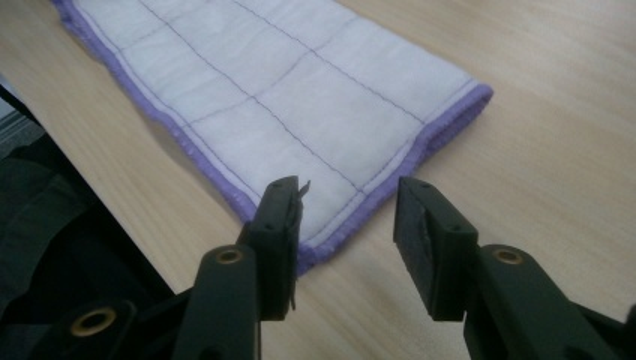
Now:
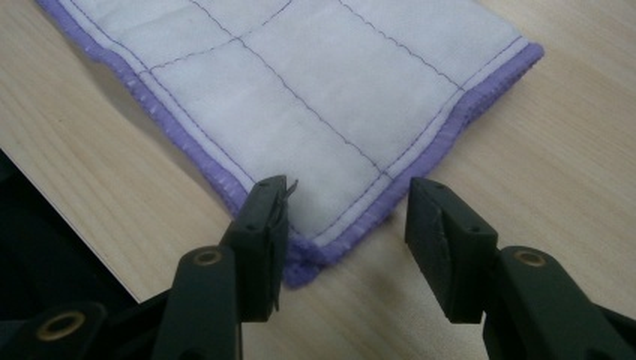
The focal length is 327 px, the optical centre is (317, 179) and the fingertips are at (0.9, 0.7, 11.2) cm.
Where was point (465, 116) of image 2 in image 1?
[424, 144]
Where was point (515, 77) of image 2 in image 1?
[466, 111]
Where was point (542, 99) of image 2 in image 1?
[502, 129]
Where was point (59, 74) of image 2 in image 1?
[128, 130]
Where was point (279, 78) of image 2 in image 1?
[282, 124]
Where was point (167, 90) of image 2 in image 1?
[200, 137]
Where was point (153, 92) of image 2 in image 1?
[191, 139]
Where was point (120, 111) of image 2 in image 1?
[168, 154]
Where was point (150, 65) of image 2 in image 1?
[190, 120]
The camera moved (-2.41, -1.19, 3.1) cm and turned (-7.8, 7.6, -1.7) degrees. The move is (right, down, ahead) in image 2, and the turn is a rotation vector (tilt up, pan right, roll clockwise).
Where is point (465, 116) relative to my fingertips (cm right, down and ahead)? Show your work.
In image 1: (424, 144)
Lens distortion: small
With the camera's turn undone = (424, 144) rotated by (7.8, -7.6, 1.7) degrees = (381, 103)
Parallax in x = 381 − 465 = -84 px
Pixels from centre = 381 − 317 = 64 px
Depth = (focal length × move right − pixels from centre × move ahead) ÷ parallax = (327 × (-2.41) − 64 × 3.1) ÷ (-84) = (-788.07 − 198.4) ÷ (-84) = -986.47 ÷ (-84) = 11.7 cm
Right of the camera = (x − centre x) × depth ÷ focal length = (465 − 317) × 11.7 ÷ 327 = 5.3 cm
Down from the camera = (y − centre y) × depth ÷ focal length = (116 − 179) × 11.7 ÷ 327 = -2.3 cm
Offset = (right, down, depth) − fingertips = (5.3, -2.3, 11.7) − (0.9, 0.7, 11.2) = (4.4, -3.0, 0.5) cm
Between the fingers? no
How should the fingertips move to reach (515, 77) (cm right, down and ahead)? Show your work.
In image 1: (466, 111)
Lens distortion: small
With the camera's turn undone = (466, 111) rotated by (7.8, -7.6, 1.7) degrees = (423, 71)
Parallax in x = 423 − 515 = -92 px
Pixels from centre = 423 − 317 = 106 px
Depth = (focal length × move right − pixels from centre × move ahead) ÷ parallax = (327 × (-2.41) − 106 × 3.1) ÷ (-92) = (-788.07 − 328.6) ÷ (-92) = -1116.67 ÷ (-92) = 12.1 cm
Right of the camera = (x − centre x) × depth ÷ focal length = (515 − 317) × 12.1 ÷ 327 = 7.3 cm
Down from the camera = (y − centre y) × depth ÷ focal length = (77 − 179) × 12.1 ÷ 327 = -3.8 cm
Offset = (right, down, depth) − fingertips = (7.3, -3.8, 12.1) − (0.9, 0.7, 11.2) = (6.4, -4.5, 0.9) cm
Between the fingers? no
